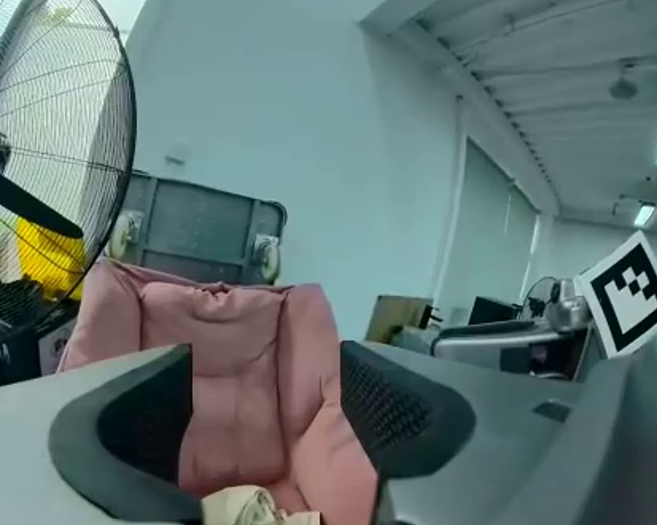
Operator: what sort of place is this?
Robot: indoors, in a workshop or office-like room
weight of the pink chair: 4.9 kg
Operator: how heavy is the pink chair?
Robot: 4.9 kg
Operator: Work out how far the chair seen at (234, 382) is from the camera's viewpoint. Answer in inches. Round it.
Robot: 22 in
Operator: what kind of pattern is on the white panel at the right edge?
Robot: a blocky black and white square marker
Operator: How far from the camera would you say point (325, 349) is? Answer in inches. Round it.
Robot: 25 in
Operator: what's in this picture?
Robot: a pink padded chair seen between two dark gripper fingers, with a big fan on the left, a cart tipped up against a pale wall, and some equipment and a black and white marker on the right.
